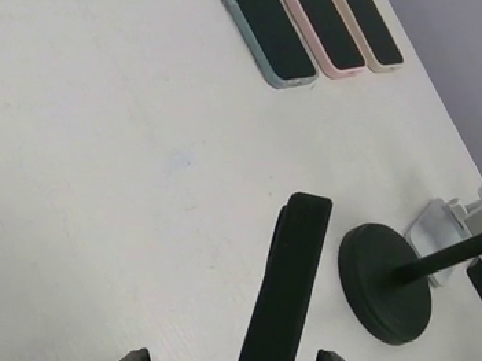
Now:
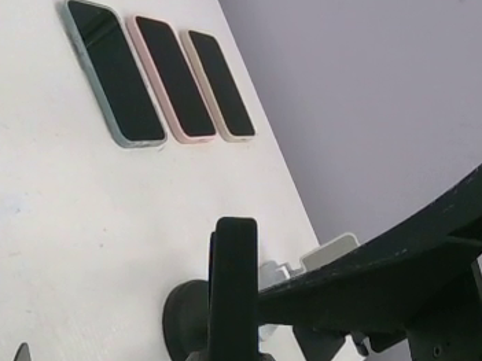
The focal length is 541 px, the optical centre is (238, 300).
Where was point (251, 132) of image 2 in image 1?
[400, 59]
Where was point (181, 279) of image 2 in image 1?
[353, 223]
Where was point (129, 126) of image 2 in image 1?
[281, 65]
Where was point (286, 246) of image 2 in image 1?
[450, 179]
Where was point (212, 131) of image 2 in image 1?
[361, 62]
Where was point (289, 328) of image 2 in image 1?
[463, 271]
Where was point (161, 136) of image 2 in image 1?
[312, 72]
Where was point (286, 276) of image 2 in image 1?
[463, 214]
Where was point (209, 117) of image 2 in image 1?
[356, 47]
